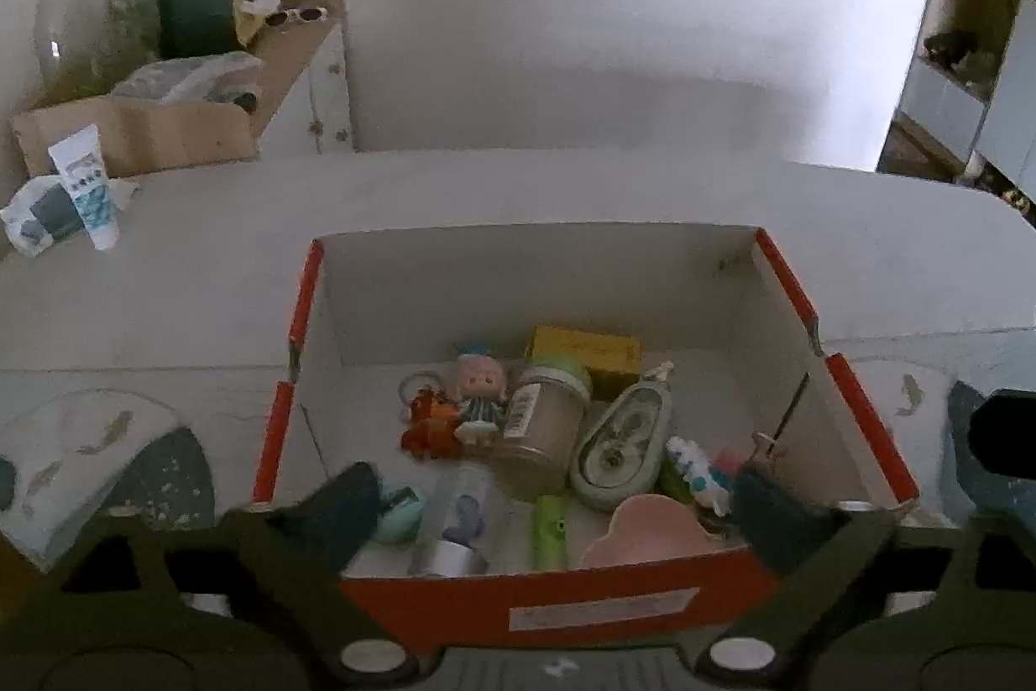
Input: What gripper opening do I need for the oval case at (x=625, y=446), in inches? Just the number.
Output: 1.8
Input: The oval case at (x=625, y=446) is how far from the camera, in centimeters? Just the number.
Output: 35.4
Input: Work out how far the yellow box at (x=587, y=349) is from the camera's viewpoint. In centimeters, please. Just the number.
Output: 39.7
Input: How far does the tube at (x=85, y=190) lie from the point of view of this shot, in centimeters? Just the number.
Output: 45.0
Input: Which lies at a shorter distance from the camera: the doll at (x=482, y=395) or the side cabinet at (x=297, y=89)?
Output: doll
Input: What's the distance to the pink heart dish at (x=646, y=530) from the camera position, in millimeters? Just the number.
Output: 322
